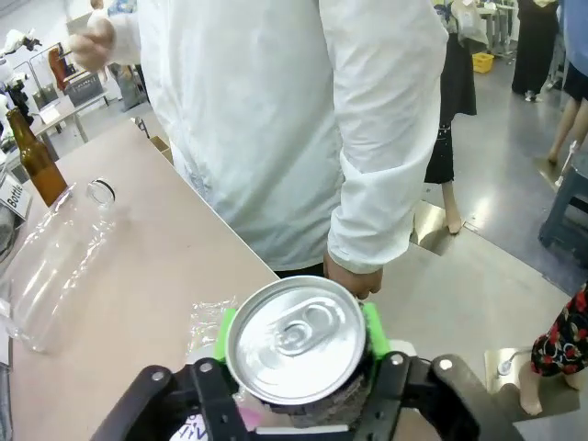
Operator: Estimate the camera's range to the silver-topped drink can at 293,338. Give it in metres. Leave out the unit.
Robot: 0.110
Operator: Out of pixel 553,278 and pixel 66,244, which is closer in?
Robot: pixel 66,244
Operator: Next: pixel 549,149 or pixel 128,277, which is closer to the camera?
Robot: pixel 128,277
